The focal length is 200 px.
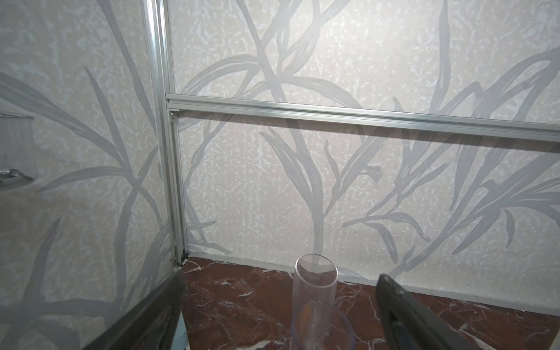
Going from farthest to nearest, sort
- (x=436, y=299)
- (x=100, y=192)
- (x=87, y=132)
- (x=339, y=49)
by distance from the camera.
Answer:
(x=436, y=299) > (x=339, y=49) > (x=100, y=192) > (x=87, y=132)

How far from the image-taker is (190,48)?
1.437 ft

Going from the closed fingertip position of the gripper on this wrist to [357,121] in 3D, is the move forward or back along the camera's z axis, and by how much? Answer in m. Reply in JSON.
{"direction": "forward", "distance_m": 0.306}

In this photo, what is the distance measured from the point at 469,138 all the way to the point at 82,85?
729 mm

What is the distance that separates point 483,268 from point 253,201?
606 mm

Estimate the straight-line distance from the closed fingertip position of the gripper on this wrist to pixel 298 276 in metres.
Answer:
0.163

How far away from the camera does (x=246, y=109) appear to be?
42.8 cm

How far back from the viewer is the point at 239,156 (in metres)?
0.494

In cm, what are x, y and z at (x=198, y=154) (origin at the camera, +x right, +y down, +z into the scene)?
(-20.8, -4.8, 50.5)

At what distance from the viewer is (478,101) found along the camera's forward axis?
0.401 meters

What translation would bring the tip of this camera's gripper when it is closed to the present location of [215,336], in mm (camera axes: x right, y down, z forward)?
(-118, 233, 273)

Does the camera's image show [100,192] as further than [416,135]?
No

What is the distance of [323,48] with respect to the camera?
0.409 meters

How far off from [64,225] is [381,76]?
61.5 centimetres

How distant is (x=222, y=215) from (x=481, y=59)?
0.659 metres

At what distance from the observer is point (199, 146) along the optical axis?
49.9 centimetres

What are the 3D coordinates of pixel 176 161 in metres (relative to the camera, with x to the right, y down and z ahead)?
(-0.262, -0.031, 0.501)

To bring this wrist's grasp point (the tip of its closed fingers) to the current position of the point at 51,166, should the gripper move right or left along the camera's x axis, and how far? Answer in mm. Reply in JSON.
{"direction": "left", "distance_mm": 323}

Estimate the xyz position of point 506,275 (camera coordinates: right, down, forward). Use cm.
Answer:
(57.2, 23.8, 49.2)

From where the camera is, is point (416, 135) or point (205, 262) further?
point (205, 262)

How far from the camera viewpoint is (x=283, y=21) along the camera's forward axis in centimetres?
40.3

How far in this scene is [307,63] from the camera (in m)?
0.420

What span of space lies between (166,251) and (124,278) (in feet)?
0.420

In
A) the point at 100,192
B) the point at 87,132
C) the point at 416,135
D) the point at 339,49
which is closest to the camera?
the point at 87,132

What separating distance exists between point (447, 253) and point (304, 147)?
445 millimetres

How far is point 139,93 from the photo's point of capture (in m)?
0.410

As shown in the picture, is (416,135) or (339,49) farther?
(416,135)
